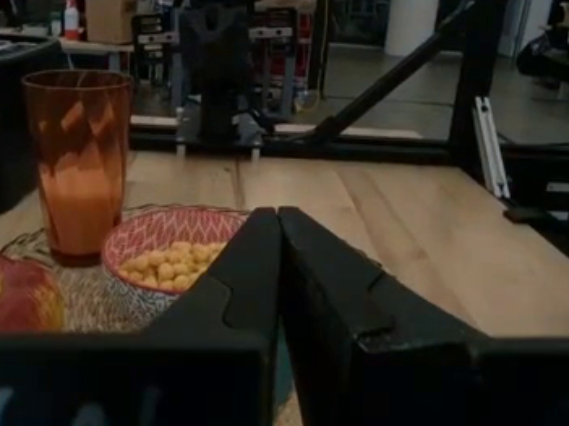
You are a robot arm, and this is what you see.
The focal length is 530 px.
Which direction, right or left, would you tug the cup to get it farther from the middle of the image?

left

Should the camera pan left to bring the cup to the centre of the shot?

yes

